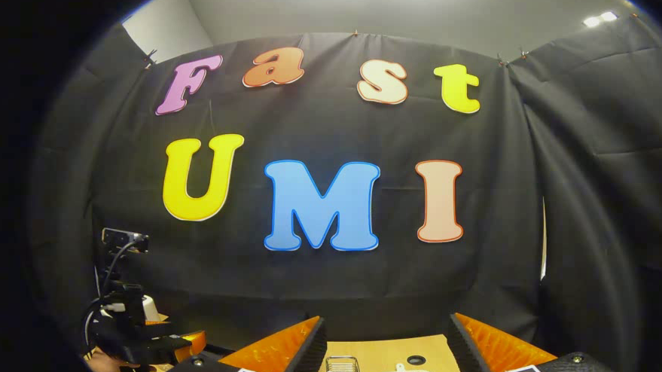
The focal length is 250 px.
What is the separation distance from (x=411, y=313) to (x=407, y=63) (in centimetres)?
100.1

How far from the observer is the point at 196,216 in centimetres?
66.2

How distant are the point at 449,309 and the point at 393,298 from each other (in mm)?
198

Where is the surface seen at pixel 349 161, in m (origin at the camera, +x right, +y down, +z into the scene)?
(0.053, -0.081, 0.694)

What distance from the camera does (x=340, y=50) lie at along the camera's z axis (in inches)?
31.50

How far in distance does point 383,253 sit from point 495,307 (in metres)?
0.457

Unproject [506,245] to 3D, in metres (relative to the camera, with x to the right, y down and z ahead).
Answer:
(0.561, 0.205, 0.602)

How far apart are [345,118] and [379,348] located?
795 millimetres

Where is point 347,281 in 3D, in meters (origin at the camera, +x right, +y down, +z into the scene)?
(0.038, 0.299, 0.621)

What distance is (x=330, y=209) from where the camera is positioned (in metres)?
0.662

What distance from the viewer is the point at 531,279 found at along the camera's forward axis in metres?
0.537

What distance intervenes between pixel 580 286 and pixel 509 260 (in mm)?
283

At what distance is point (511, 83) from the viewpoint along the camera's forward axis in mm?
742

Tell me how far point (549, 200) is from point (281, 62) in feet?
3.611

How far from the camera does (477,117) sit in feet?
2.402

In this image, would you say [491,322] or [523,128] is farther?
[523,128]

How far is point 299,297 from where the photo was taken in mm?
611

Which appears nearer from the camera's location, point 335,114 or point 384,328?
point 384,328

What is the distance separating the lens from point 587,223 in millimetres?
390

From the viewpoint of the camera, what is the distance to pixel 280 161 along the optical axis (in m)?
0.696
